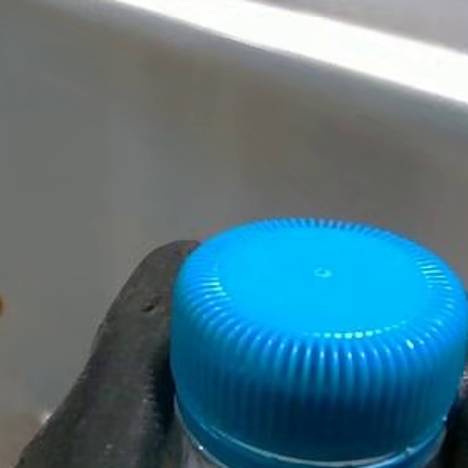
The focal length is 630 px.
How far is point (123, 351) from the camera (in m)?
0.068
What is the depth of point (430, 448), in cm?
6.5
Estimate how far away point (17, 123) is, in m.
0.239
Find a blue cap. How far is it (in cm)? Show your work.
Location: (321, 329)
Opposite edges: (171, 340), (460, 372)
Size in the image = sqrt((460 - 171)**2 + (372 - 340)**2) = 291 px
Real size ~ 3.0 cm
Depth = focal length * real size / size in the image = 630 * 3.0 / 291 = 6.5 cm
